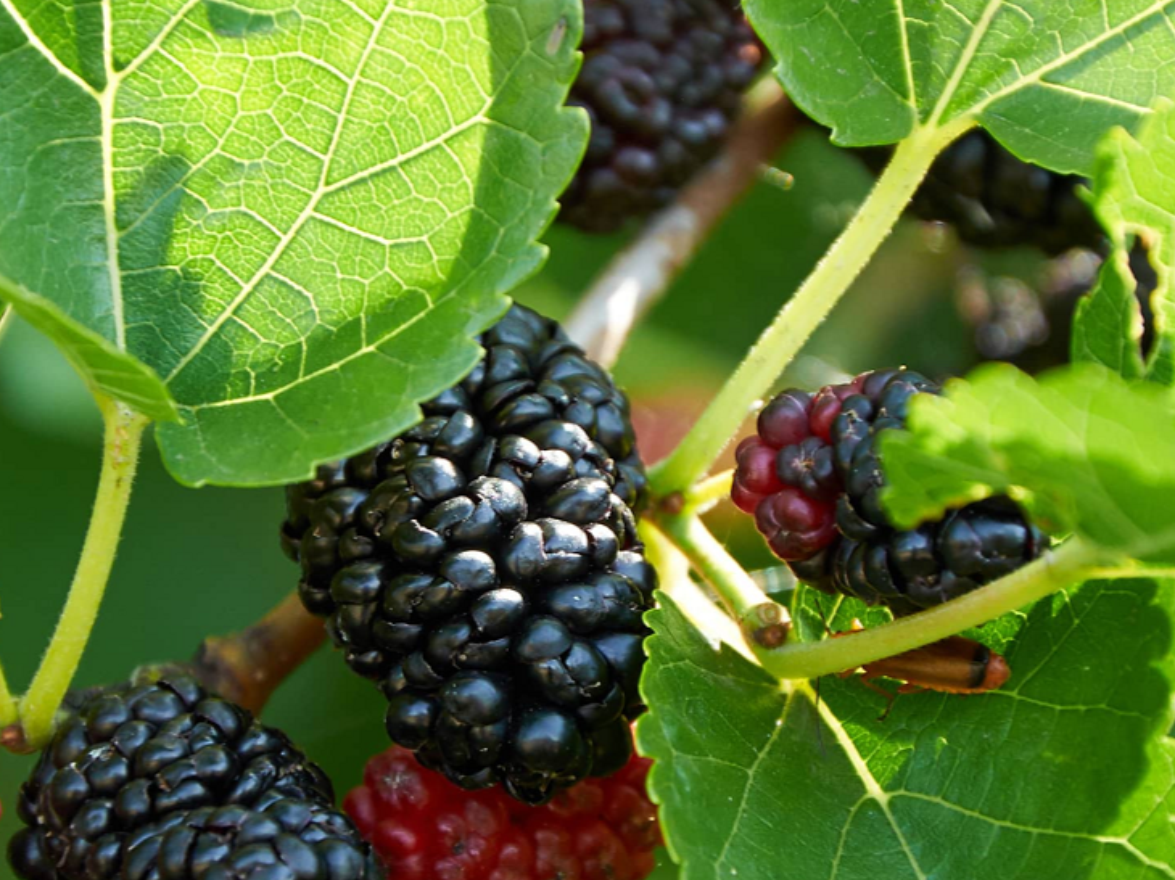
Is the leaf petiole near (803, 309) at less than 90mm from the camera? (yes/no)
no

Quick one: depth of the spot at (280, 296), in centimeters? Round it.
13cm

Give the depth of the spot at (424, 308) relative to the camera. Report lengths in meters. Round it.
0.13m

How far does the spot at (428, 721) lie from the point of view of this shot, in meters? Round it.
0.13m

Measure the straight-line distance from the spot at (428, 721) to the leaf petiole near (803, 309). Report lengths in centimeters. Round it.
3cm

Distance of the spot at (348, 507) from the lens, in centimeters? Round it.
14cm

